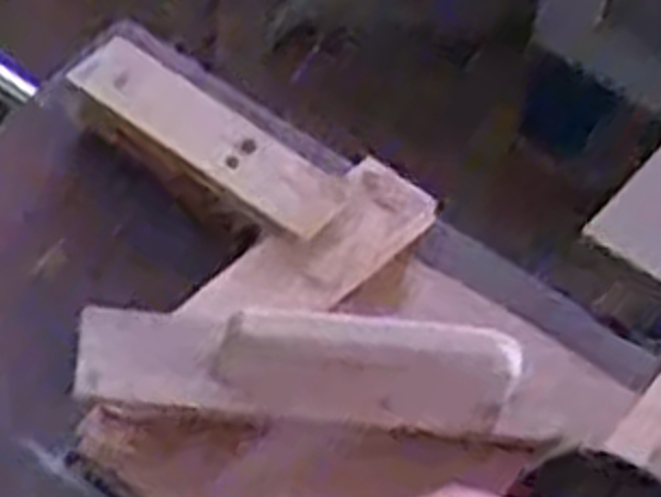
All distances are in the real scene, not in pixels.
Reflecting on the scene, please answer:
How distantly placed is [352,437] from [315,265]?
0.088 metres

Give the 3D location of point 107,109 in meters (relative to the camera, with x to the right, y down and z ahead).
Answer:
(-0.107, -0.067, 0.730)

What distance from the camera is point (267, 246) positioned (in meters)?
0.695

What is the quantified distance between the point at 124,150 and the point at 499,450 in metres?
0.225

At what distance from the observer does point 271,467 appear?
630 mm

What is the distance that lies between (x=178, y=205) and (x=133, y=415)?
0.113 metres

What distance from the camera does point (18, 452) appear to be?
2.173 ft

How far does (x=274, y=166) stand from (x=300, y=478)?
0.157 m

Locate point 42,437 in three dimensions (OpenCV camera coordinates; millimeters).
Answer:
(-127, 83, 663)

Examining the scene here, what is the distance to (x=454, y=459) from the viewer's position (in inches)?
25.14

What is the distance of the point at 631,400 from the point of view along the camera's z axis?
0.669 m

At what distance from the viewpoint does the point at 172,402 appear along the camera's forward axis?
63.6cm

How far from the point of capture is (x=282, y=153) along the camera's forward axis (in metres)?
0.726

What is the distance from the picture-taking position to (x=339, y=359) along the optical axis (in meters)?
0.619

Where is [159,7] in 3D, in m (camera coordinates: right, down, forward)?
(-0.215, -0.302, 1.920)

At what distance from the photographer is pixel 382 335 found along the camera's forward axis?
622mm
